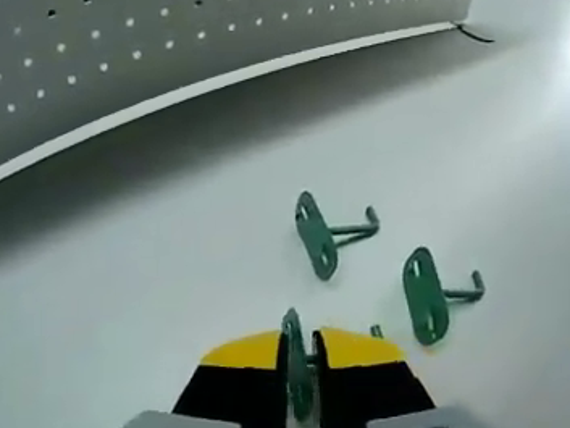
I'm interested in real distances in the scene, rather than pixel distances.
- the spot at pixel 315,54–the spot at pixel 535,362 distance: 30.9 centimetres
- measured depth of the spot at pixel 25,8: 13.9 centimetres
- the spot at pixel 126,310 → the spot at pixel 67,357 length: 4.1 centimetres
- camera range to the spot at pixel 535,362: 12.2 centimetres
